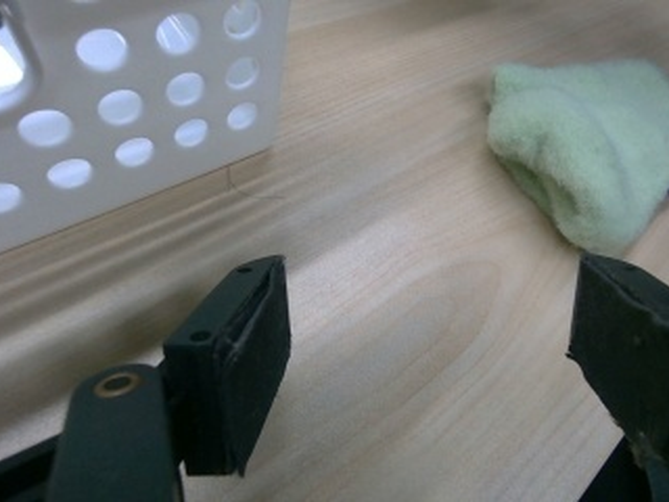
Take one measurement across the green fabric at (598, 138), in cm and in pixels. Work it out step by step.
True span ≈ 7.4 cm
Edge pixels: (534, 67), (659, 205)
Span in pixels = sqrt((659 - 534)^2 + (205 - 67)^2) = 186 px
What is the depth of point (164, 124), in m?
0.113
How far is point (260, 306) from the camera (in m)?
0.079
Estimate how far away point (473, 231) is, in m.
0.159
